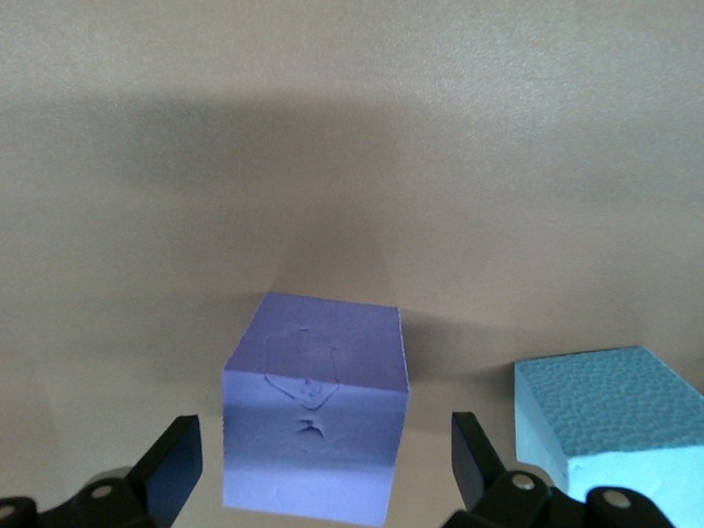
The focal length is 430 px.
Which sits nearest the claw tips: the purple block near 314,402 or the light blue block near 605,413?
the purple block
